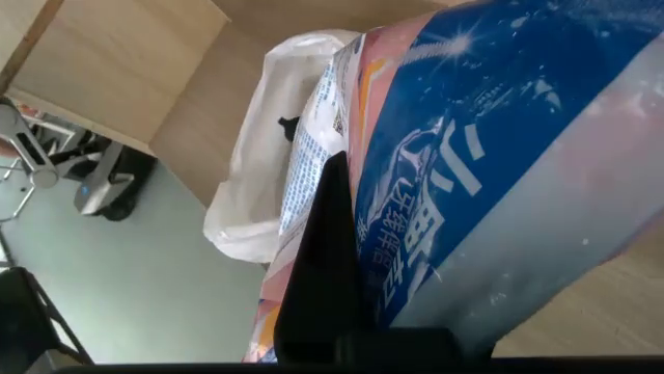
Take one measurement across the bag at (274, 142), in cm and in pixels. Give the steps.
True span ~ 31.5 cm
Edge pixels: (232, 257), (315, 32)
Span in the image = sqrt((315 - 232)**2 + (257 - 32)**2) = 240 px
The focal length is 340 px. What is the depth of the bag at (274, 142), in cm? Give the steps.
Depth = focal length * true span / span in the image = 340 * 31.5 / 240 = 44.6 cm
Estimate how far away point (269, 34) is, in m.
0.669
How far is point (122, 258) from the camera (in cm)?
183.6
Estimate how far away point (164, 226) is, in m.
1.766
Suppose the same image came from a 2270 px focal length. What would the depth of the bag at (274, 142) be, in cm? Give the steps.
Depth = focal length * true span / span in the image = 2270 * 31.5 / 240 = 297.9 cm
